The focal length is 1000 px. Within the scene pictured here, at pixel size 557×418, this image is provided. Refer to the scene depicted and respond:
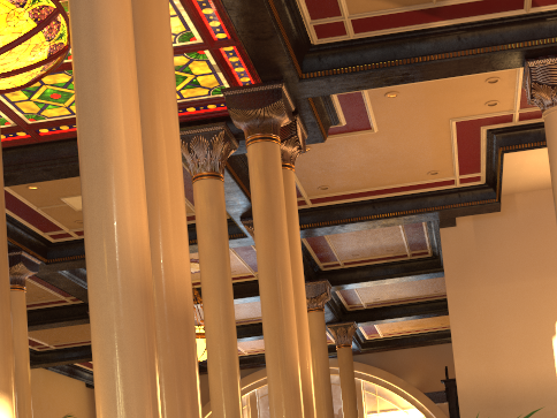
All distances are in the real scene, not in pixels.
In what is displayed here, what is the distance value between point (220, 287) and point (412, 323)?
565 inches

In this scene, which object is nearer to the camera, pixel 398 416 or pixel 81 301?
pixel 81 301

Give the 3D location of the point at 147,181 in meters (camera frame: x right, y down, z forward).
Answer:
(-0.83, -0.15, 6.70)

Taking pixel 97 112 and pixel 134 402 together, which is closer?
pixel 134 402

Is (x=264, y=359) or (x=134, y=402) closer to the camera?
(x=134, y=402)

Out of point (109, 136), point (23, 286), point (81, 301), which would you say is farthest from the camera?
point (81, 301)

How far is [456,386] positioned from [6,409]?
11.0 meters

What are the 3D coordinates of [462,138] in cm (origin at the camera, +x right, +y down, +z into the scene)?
(244, -94, 1367)

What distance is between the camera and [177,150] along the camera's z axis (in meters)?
6.87

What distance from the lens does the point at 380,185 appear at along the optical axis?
1520 centimetres

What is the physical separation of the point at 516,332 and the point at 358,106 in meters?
5.30

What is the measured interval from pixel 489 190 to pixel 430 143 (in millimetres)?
2165

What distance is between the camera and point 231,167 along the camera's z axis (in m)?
13.4

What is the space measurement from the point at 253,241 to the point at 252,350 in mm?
10825

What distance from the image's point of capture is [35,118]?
478 inches

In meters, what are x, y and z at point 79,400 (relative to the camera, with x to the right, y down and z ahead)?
(-5.29, 5.13, 27.34)

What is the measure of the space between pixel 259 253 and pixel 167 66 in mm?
3918

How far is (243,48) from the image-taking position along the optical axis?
412 inches

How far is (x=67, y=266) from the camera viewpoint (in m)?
16.8

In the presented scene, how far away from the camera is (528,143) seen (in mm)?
13364

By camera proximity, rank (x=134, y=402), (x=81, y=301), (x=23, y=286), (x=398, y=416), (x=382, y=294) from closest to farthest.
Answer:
(x=134, y=402)
(x=23, y=286)
(x=81, y=301)
(x=382, y=294)
(x=398, y=416)

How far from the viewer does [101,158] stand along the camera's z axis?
5.88 m

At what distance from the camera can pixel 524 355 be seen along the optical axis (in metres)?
15.6
